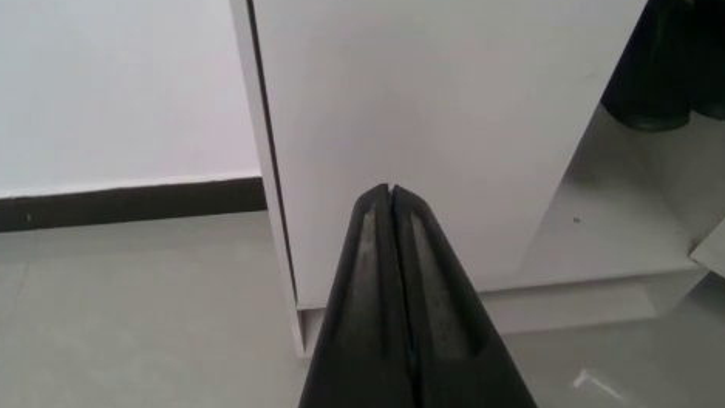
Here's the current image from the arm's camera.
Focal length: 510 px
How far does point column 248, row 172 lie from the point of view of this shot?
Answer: Somewhere near 24.4 in.
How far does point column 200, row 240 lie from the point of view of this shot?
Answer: Somewhere near 25.2 in.
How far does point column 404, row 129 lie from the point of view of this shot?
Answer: Somewhere near 12.5 in.
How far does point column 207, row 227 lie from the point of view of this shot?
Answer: Somewhere near 25.6 in.
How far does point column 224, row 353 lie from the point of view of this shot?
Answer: Somewhere near 22.3 in.
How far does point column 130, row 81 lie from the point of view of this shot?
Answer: Somewhere near 20.3 in.
